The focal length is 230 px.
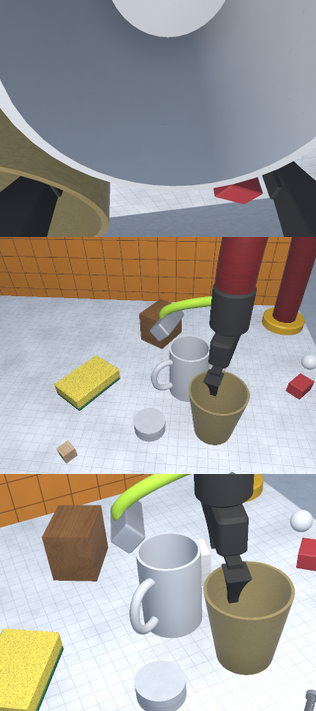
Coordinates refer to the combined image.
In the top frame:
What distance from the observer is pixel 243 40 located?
0.085 m

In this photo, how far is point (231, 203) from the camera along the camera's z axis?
2245mm

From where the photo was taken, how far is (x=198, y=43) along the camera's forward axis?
0.113 meters

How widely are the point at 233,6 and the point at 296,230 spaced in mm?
92

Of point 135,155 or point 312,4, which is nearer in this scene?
point 312,4

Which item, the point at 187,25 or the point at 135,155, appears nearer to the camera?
the point at 135,155

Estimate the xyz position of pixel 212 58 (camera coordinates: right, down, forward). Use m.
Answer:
(0.024, -0.026, 0.098)

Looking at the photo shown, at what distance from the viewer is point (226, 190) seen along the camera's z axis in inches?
8.36

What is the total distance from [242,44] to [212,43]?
0.072 ft

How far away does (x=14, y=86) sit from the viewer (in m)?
0.042

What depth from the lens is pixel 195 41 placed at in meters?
0.116

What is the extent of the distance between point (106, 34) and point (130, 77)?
0.022 meters

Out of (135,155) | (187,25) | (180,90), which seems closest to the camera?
(135,155)

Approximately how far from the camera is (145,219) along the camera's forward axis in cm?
257.3

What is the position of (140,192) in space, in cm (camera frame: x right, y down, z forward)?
(-2.1, 8.9, 26.9)

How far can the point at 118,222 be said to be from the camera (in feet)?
8.668

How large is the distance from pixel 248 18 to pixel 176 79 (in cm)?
3.6

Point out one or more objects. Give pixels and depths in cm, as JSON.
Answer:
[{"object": "block", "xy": [240, 191], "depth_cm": 21.3}]
